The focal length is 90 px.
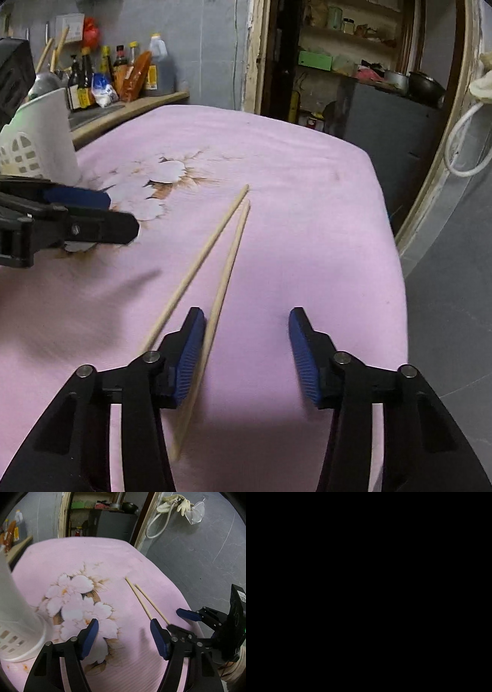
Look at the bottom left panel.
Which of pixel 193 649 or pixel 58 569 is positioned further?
pixel 58 569

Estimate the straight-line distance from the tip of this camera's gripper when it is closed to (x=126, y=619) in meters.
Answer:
0.02

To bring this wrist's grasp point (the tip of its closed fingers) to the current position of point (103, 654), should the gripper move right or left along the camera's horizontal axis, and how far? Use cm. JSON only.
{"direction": "left", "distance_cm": 2.7}

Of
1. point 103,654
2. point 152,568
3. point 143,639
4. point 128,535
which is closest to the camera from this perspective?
point 103,654

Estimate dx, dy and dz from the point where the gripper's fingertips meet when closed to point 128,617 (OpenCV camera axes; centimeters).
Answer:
(0.9, 0.2, 2.6)

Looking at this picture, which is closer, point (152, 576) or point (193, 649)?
point (193, 649)

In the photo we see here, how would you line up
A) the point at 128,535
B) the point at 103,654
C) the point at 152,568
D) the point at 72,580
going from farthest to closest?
the point at 128,535 → the point at 152,568 → the point at 72,580 → the point at 103,654

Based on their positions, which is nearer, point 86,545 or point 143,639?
point 143,639

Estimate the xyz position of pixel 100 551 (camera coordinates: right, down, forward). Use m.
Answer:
(-0.070, -0.139, 0.266)

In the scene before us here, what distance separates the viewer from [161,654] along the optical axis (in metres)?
0.07

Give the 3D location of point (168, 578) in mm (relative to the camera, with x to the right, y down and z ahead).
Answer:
(137, -52, 264)

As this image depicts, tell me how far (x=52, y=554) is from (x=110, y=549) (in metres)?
0.19

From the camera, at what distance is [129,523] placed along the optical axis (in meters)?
0.93

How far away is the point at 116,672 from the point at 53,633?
103 mm

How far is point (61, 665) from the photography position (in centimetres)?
7.7

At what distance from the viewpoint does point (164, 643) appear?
0.07 m

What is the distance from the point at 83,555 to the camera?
22.7 centimetres

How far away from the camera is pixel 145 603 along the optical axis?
0.18 m

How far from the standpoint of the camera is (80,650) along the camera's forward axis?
6.3cm

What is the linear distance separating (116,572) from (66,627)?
162mm

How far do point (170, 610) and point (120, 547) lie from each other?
10.78 inches

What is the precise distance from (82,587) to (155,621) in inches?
5.43

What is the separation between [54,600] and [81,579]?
7.0 cm

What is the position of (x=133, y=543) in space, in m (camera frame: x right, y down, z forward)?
(0.105, -0.559, 0.894)

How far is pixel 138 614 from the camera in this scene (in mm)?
165

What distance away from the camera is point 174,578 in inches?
28.48

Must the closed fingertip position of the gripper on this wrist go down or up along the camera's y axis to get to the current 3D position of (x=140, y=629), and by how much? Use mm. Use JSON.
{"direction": "down", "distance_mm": 20}
